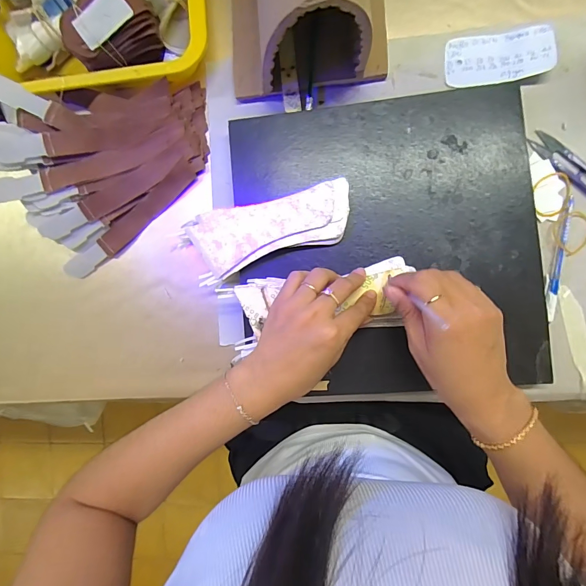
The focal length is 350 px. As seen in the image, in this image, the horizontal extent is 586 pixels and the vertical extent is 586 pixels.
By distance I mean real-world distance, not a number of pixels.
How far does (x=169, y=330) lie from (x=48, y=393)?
17.8 cm

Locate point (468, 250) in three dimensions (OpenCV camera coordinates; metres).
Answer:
(0.178, -0.043, 0.361)

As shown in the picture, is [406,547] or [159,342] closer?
[406,547]

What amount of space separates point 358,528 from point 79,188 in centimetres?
41.6

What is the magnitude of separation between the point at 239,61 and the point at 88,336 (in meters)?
0.372

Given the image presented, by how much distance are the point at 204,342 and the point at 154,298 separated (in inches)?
3.21

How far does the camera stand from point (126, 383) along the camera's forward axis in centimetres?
42.8

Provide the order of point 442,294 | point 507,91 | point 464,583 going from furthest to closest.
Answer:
point 507,91
point 442,294
point 464,583

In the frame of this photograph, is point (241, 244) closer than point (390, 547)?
No

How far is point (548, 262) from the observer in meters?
0.373

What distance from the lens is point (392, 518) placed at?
0.712ft

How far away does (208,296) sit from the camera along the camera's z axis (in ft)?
1.352

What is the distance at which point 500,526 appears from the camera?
0.697 feet

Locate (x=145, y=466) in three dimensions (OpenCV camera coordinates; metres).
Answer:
(-0.127, 0.149, 0.300)

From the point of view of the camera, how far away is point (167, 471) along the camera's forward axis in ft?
0.996

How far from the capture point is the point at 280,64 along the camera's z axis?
383 millimetres

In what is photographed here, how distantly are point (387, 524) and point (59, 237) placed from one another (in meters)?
0.426

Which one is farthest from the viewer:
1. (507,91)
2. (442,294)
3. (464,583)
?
(507,91)

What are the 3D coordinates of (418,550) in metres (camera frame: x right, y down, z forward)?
(0.071, 0.146, 0.201)

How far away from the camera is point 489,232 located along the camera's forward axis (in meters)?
0.359

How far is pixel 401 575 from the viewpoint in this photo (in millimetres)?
191

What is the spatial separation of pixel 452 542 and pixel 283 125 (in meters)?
0.384

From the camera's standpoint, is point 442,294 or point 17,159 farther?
point 17,159
